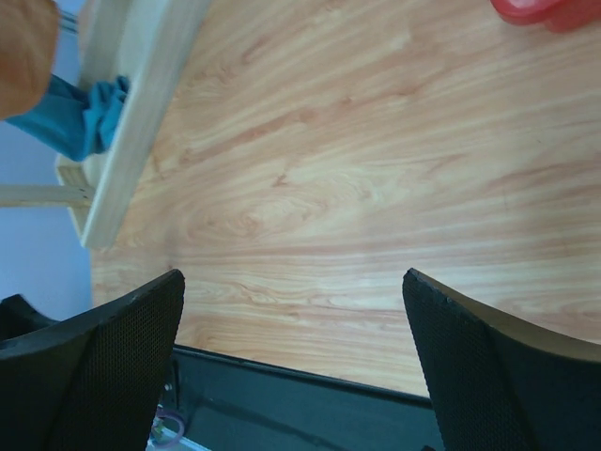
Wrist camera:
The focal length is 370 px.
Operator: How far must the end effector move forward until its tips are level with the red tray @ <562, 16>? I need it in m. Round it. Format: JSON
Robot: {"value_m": 0.14}
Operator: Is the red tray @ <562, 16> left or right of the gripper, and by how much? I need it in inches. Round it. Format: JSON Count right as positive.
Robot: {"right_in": 6}
